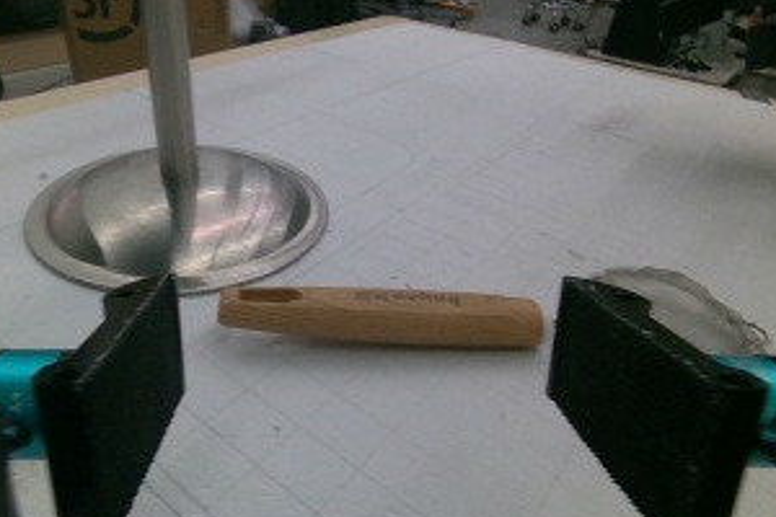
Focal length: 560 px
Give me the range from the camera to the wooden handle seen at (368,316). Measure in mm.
approx. 202 millimetres
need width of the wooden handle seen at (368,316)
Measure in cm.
approx. 1.9 centimetres
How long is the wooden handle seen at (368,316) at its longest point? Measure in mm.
approx. 121 millimetres
